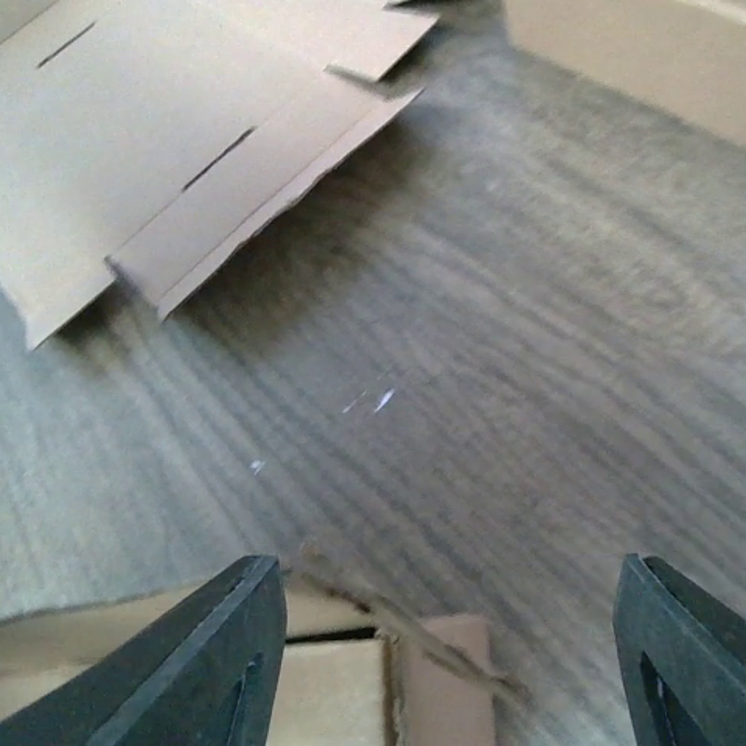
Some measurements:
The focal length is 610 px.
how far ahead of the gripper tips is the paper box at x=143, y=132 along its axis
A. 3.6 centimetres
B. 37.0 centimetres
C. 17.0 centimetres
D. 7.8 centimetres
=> B.
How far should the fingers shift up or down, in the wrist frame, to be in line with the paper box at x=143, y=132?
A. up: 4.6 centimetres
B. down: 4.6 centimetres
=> A.
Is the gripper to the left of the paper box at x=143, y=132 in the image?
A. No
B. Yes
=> A.
